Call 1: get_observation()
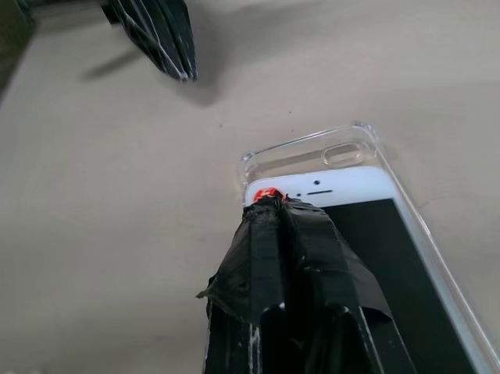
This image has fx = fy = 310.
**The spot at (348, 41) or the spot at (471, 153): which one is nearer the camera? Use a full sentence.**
Checking the spot at (348, 41) against the spot at (471, 153), the one with less depth is the spot at (471, 153).

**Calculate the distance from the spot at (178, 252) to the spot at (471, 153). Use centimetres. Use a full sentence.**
The spot at (178, 252) and the spot at (471, 153) sit about 12.0 cm from each other.

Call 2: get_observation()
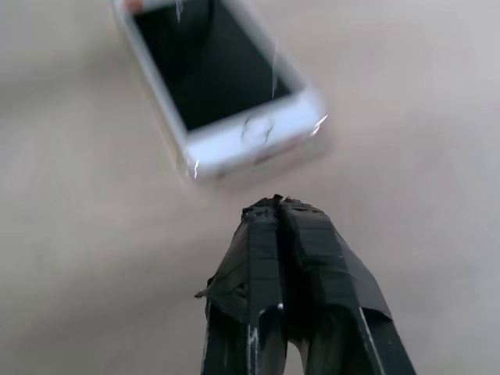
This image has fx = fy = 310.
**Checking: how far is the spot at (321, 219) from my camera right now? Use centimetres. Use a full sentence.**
The range from the camera to the spot at (321, 219) is 7.6 cm.

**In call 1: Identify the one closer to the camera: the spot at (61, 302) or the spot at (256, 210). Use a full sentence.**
Measured from the camera, the closer of the spot at (61, 302) and the spot at (256, 210) is the spot at (256, 210).

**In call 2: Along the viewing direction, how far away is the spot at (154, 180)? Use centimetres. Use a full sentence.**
Along the camera's viewing axis, the spot at (154, 180) is 12.2 cm out.

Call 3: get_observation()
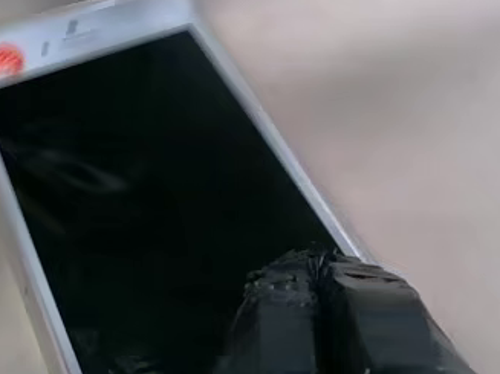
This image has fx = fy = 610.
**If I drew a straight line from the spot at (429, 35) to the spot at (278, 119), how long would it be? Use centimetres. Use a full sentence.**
The segment joining the spot at (429, 35) and the spot at (278, 119) has a length of 5.5 cm.

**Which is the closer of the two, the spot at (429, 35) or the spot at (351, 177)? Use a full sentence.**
Checking the spot at (429, 35) against the spot at (351, 177), the one with less depth is the spot at (351, 177).

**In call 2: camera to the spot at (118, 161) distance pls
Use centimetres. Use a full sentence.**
The estimated depth of the spot at (118, 161) from the camera is 12.5 cm.

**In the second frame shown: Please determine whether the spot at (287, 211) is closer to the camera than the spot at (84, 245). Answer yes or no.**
yes

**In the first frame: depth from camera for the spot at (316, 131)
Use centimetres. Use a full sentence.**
Judging by eye, the spot at (316, 131) is 13.7 cm from the camera.

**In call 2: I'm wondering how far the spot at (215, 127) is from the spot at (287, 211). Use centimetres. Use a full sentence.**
The vector from the spot at (287, 211) to the spot at (215, 127) has a length of 5.8 cm.

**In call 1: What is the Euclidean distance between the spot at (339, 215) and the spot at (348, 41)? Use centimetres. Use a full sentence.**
The spot at (339, 215) and the spot at (348, 41) are 11.0 cm apart.

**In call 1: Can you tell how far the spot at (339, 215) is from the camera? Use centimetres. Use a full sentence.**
The spot at (339, 215) lies at roughly 11.0 cm from the camera.

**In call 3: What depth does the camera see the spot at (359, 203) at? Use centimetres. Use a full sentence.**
The spot at (359, 203) appears at a camera distance of 13.6 cm.

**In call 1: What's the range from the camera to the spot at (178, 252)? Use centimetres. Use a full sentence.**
The photo places the spot at (178, 252) at a depth of 11.6 cm.

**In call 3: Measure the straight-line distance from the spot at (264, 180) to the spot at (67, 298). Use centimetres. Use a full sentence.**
Between the spot at (264, 180) and the spot at (67, 298), the distance is 5.0 cm.

